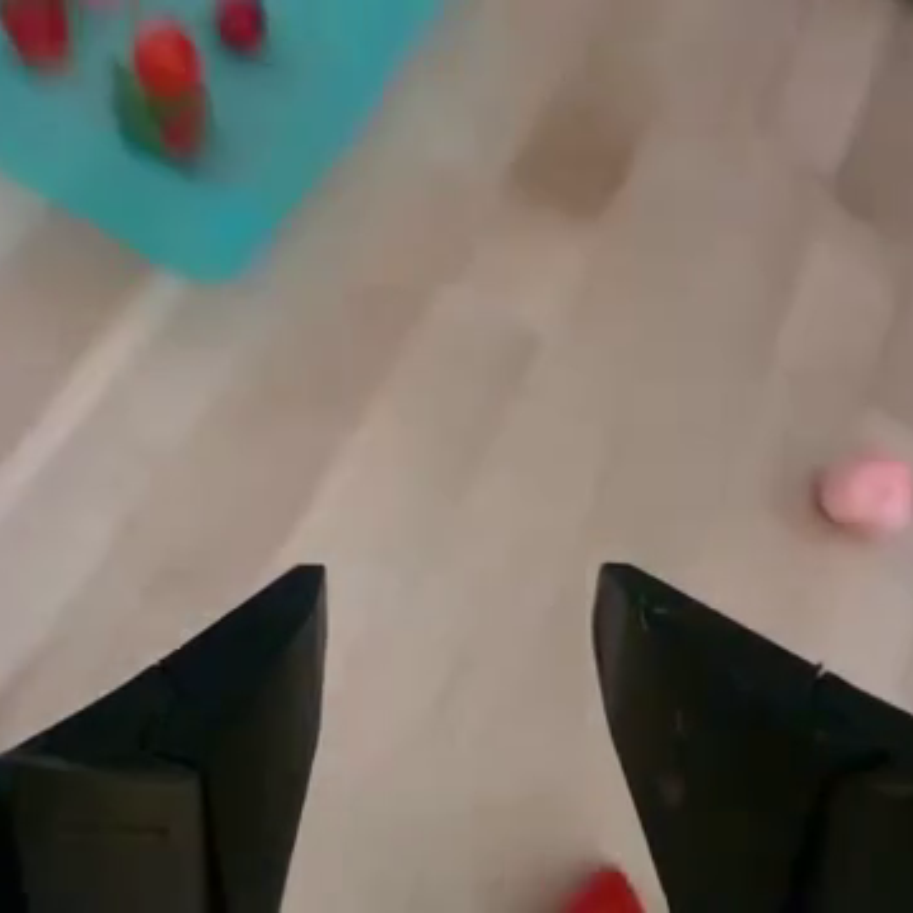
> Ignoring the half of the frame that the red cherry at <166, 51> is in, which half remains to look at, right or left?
right
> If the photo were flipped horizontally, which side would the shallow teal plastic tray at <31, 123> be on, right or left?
right
